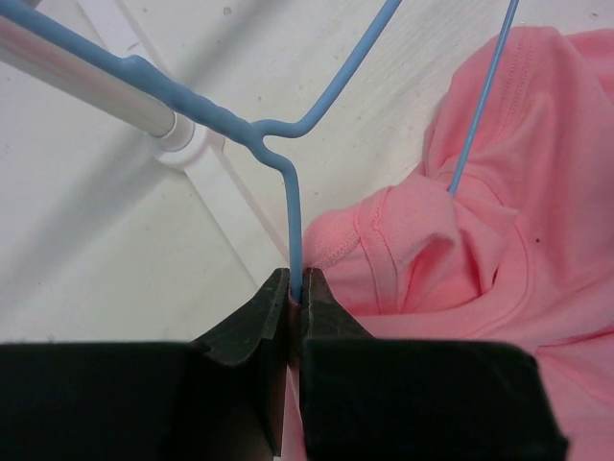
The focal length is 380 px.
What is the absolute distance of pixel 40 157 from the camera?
354 millimetres

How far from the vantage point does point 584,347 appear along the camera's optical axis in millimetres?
190

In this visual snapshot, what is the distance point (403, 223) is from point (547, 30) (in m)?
0.165

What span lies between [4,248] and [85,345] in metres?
0.428

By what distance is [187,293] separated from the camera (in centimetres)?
31.0

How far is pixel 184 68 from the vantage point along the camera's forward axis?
318 mm

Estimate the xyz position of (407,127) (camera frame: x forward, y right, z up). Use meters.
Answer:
(0.268, 0.070, 0.078)

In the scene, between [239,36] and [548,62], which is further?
[239,36]

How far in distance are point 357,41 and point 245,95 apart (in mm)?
96

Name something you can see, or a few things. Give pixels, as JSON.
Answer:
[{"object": "pale-blue hanger", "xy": [292, 216]}]

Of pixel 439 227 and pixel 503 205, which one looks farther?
pixel 503 205

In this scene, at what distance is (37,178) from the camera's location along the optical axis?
0.354 meters

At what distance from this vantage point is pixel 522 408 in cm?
3.0

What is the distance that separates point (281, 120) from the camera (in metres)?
0.292

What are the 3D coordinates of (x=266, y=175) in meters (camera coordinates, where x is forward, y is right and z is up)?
(0.295, -0.034, 0.047)

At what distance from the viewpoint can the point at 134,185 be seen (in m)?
0.326

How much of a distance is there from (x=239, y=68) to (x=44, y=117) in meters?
0.203

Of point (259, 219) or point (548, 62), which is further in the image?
point (259, 219)
